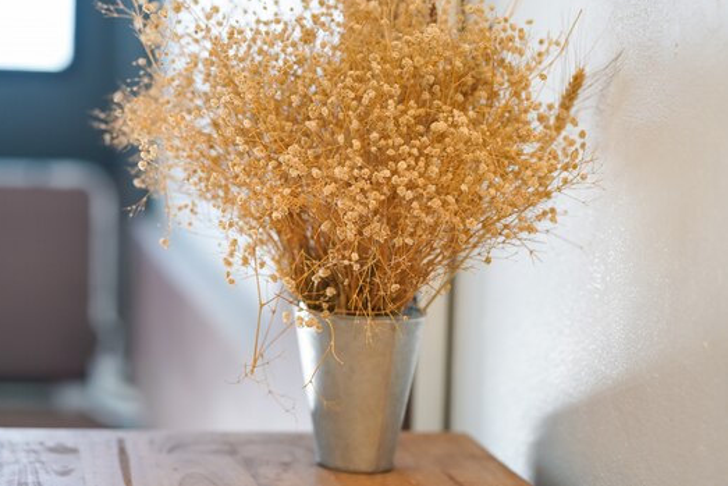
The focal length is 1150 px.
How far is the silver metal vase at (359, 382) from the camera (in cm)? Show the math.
Edges: (359, 316), (359, 473)
Actual size ≈ 15.4 cm
Size in pixels = 473 - 316 = 157 px
Depth = focal length * actual size / size in pixels = 1150 * 15.4 / 157 = 112.8 cm
